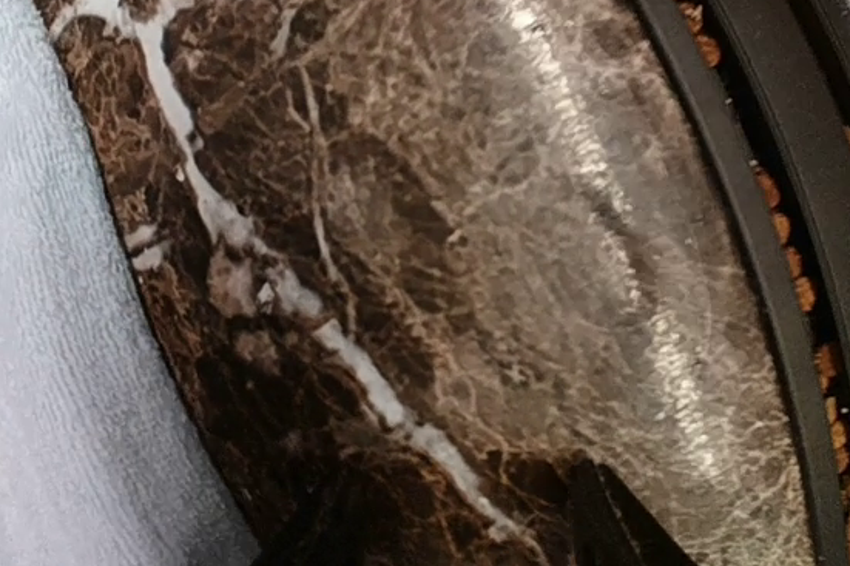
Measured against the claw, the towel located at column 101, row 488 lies left.
